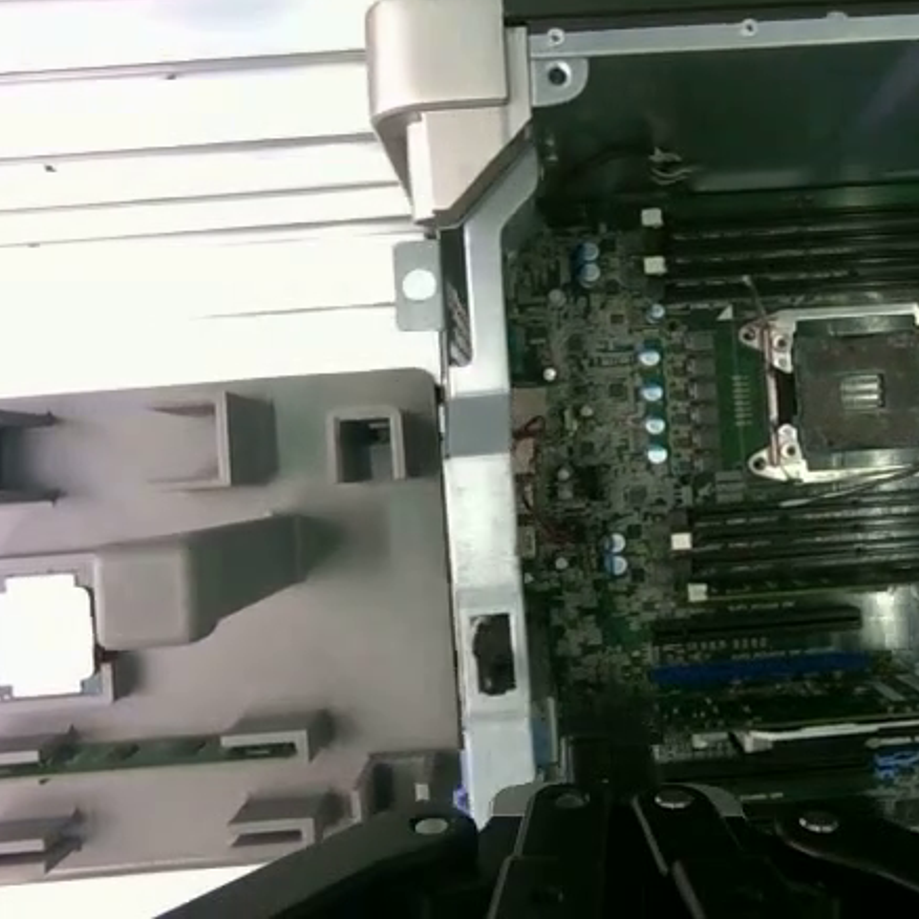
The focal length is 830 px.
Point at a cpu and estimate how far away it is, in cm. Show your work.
Position in the image: (40, 632)
Opposite edges: (37, 575), (43, 694)
Size in the image = √((43 − 37)² + (694 − 575)²) = 119 px
Physical size ≈ 5.0 cm
Distance from the camera = focal length × physical size ÷ size in the image = 830 × 5.0 ÷ 119 = 34.9 cm
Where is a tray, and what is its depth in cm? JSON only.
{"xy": [99, 521], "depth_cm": 36.3}
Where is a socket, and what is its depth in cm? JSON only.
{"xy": [857, 391], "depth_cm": 35.7}
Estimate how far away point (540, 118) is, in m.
0.217
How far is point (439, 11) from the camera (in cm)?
21.0
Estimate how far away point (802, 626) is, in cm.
35.6
